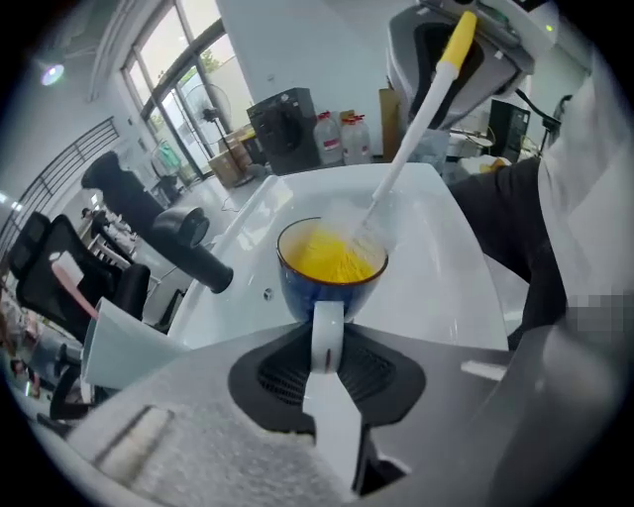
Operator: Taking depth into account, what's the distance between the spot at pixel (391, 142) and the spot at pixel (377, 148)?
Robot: 0.23 meters.
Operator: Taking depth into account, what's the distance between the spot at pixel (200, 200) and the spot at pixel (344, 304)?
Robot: 3.05 meters.
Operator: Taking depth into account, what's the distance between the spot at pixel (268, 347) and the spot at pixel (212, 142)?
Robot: 3.81 meters.
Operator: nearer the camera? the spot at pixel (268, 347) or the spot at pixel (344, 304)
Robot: The spot at pixel (268, 347).
